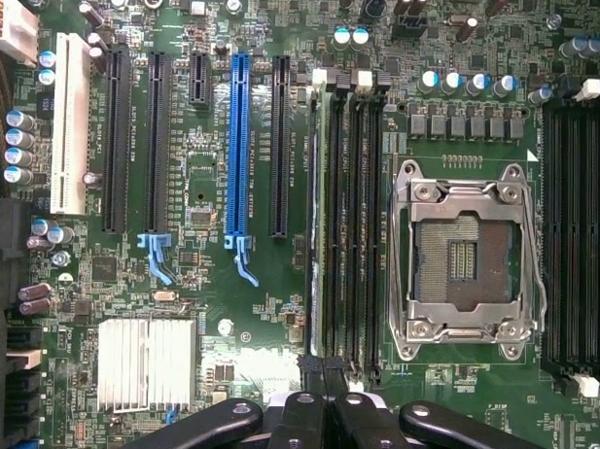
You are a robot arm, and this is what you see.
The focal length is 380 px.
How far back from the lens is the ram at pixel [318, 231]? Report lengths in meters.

0.192 m.

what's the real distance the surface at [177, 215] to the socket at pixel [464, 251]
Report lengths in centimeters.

14.9 cm.

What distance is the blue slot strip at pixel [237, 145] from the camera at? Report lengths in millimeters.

191 mm.

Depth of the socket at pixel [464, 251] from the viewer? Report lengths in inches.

7.8 in.

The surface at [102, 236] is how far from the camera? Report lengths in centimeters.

19.3 cm.

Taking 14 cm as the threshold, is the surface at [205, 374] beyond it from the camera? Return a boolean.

True

